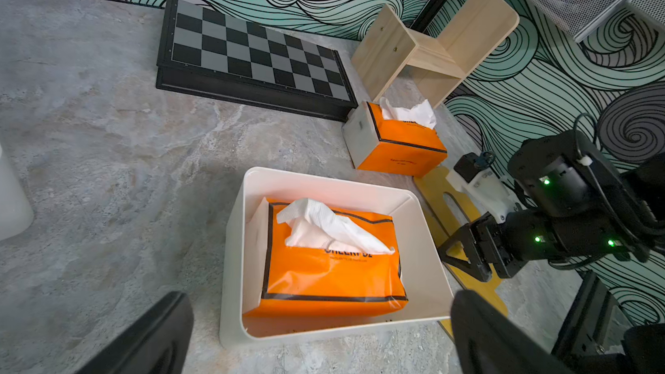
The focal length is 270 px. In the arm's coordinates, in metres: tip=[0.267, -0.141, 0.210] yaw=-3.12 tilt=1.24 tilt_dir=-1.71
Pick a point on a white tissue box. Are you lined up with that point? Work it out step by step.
White tissue box: at (265, 182)
Where the gripper would land if lowered vertically: (221, 370)
Offset right in the picture ≈ -0.002 m
Offset up in the picture ≈ 0.131 m
Picture right, in the arm's axes = (cos(yaw), sin(yaw)) = (cos(-3.12), sin(-3.12)) = (-1.000, -0.022)
Picture up, in the arm's axes = (-sin(yaw), cos(yaw)) = (0.022, -1.000)
Move = offset right × picture right + offset up × picture up = -0.002 × (-1.000, -0.022) + 0.131 × (0.022, -1.000) = (0.005, -0.131) m
Goal = tip + move = (0.267, -0.141) + (0.005, -0.131) = (0.272, -0.272) m
Length of the move = √(0.005² + (-0.131)²) = 0.131 m
Lined up (within 0.02 m)? 0.131 ≥ 0.02, so no
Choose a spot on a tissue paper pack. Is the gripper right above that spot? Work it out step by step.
Tissue paper pack: at (330, 279)
Where the gripper would land if lowered vertically: (221, 370)
Offset right in the picture ≈ 0.072 m
Offset up in the picture ≈ 0.060 m
Picture right, in the arm's axes = (cos(yaw), sin(yaw)) = (cos(-3.12), sin(-3.12)) = (-1.000, -0.022)
Picture up, in the arm's axes = (-sin(yaw), cos(yaw)) = (0.022, -1.000)
Move = offset right × picture right + offset up × picture up = 0.072 × (-1.000, -0.022) + 0.060 × (0.022, -1.000) = (-0.071, -0.062) m
Goal = tip + move = (0.267, -0.141) + (-0.071, -0.062) = (0.196, -0.203) m
Length of the move = √((-0.071)² + (-0.062)²) = 0.094 m
Lined up (within 0.02 m)? 0.094 ≥ 0.02, so no
